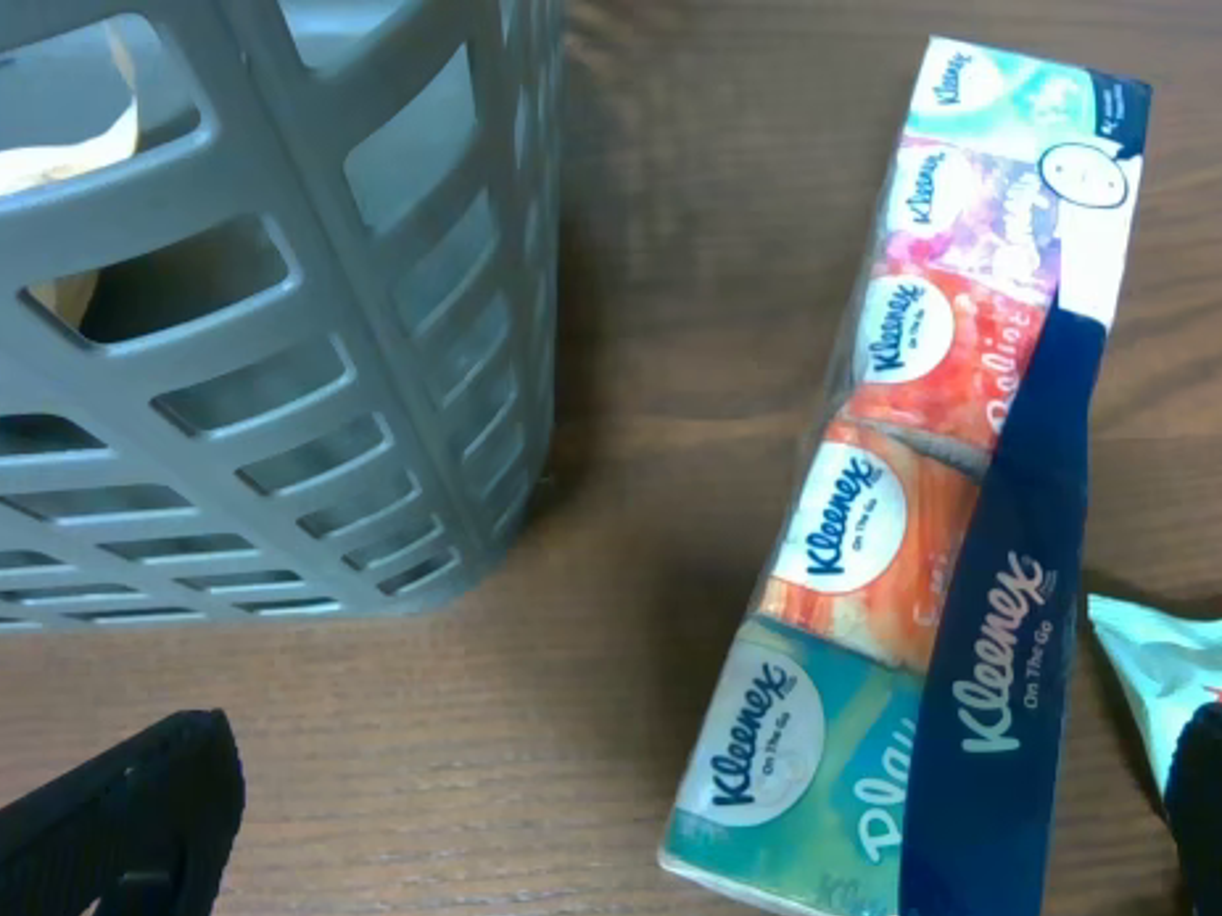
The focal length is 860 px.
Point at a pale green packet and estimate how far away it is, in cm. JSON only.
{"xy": [790, 795], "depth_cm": 16.8}
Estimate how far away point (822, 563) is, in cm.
18.8
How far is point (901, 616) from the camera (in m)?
0.18
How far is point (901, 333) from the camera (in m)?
0.21
